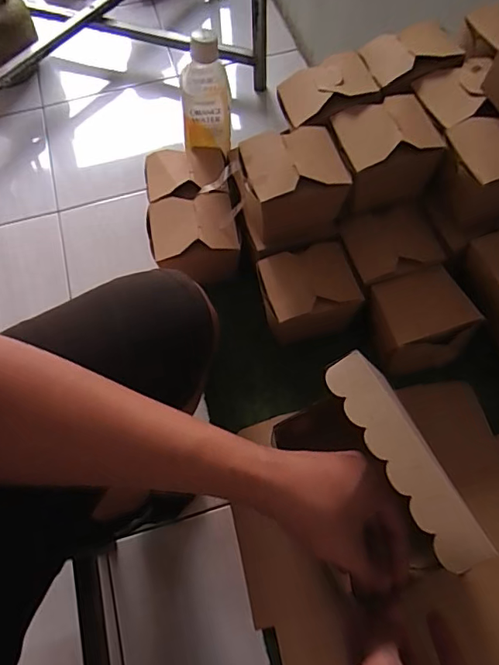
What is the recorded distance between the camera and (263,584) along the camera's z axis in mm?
472

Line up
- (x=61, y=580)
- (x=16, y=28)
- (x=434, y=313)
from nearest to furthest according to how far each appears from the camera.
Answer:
(x=434, y=313) → (x=61, y=580) → (x=16, y=28)

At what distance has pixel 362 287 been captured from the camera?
530mm

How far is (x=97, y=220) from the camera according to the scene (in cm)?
127.3

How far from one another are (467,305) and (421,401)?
4.58 inches

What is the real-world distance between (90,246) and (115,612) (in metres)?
0.838

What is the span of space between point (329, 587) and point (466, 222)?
403 mm

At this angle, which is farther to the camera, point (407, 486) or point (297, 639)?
point (297, 639)

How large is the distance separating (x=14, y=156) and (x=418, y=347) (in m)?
1.567

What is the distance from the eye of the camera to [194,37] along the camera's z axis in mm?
538

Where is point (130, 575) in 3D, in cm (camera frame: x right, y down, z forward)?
(-21.7, 44.2, 89.0)

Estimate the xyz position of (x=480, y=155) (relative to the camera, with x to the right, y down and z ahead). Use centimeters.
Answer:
(22.9, -17.6, 48.5)

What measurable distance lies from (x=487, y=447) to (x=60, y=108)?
58.53 inches

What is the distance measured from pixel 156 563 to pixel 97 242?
2.567 feet

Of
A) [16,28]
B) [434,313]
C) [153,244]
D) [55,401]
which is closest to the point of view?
[55,401]

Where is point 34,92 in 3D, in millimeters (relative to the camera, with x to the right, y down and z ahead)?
(-668, -745, 1518)

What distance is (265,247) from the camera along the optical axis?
1.822 feet

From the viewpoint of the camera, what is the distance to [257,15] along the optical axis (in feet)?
4.105

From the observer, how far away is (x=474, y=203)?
1.673ft

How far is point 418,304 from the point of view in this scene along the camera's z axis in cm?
51.8

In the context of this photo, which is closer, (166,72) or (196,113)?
(196,113)

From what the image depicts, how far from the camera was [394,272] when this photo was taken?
53.5 centimetres
